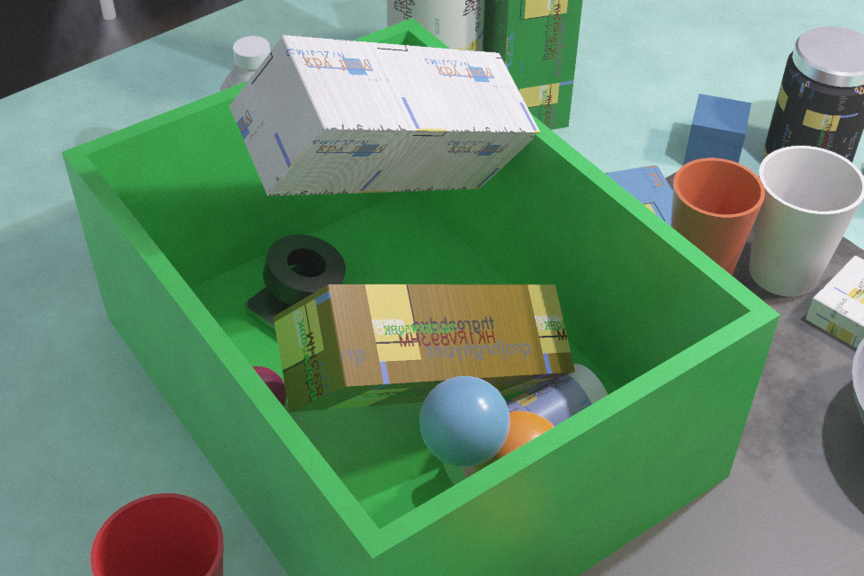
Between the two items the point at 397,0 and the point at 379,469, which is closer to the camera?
the point at 379,469

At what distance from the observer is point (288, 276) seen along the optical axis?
0.932 meters

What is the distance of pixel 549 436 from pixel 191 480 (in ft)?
1.001

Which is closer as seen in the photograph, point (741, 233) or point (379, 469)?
point (379, 469)

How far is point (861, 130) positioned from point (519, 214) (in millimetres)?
344

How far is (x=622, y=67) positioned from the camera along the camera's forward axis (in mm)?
1205

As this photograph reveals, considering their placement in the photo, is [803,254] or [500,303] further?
[803,254]

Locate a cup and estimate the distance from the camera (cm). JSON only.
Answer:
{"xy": [796, 232], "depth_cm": 91.9}

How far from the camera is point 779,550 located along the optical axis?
810 millimetres

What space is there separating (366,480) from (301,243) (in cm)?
21.7

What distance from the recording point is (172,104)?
115.6 cm

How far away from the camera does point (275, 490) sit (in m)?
0.723

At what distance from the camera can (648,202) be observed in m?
1.058

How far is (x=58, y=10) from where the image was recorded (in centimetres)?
265.5

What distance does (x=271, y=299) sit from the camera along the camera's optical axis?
957mm

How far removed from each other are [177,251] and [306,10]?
0.432 metres

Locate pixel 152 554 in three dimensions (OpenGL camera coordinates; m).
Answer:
(-0.178, -0.170, -0.755)

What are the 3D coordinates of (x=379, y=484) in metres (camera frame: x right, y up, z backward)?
(-0.037, -0.140, -0.842)
